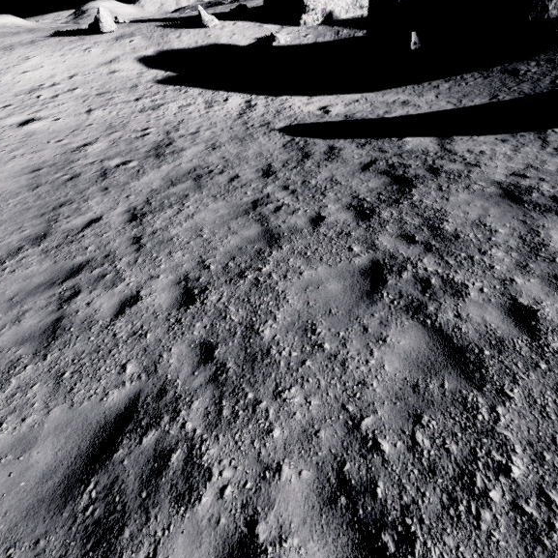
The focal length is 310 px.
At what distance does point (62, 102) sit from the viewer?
1842 cm

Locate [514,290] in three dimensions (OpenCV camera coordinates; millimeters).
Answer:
(3296, 162, 4254)

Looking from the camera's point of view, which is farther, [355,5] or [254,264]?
[355,5]

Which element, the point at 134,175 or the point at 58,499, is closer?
the point at 58,499

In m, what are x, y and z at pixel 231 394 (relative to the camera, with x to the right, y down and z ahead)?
(-0.55, 1.34, 3.62)

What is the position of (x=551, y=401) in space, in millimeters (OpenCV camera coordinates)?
(2659, 1197, 2971)

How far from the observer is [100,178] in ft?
34.9

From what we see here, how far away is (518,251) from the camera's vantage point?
494 centimetres

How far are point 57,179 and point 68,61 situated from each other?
784 inches

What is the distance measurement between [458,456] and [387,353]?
4.05ft

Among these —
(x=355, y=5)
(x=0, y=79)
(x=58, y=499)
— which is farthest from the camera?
(x=355, y=5)

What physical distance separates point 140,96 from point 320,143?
14.1 meters

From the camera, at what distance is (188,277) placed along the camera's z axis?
5.71m

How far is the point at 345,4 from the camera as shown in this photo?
30.9 metres

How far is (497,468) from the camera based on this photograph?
2.61 m

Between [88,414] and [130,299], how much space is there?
2124 mm

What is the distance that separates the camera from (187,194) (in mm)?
8968

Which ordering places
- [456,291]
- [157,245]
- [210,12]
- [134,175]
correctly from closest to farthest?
[456,291], [157,245], [134,175], [210,12]

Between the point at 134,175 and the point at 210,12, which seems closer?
the point at 134,175

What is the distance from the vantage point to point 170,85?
2140 cm

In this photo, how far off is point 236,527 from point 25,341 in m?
4.34

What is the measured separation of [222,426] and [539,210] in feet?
22.5

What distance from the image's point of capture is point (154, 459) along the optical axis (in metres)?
3.16
